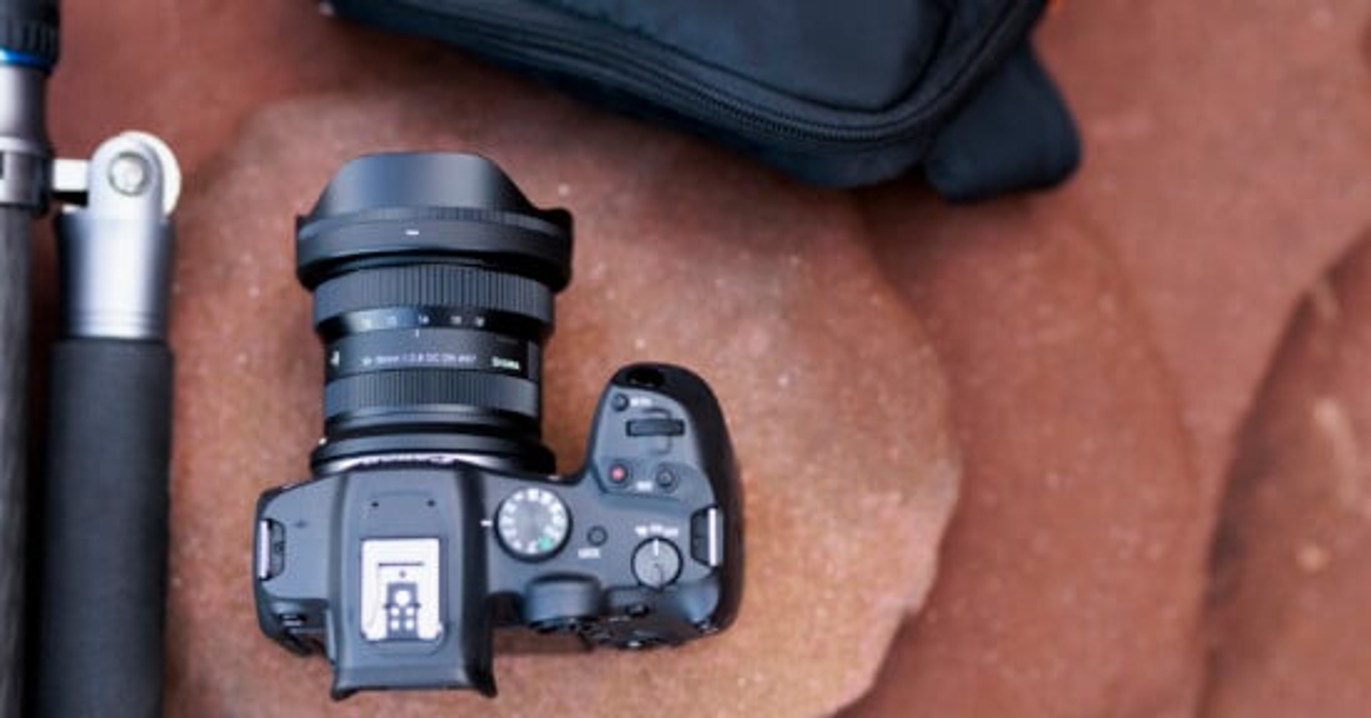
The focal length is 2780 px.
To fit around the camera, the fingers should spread 5.1 inches.
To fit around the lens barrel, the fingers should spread 2.9 inches.
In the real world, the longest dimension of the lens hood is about 3.0 inches.
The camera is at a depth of 31.1 inches.
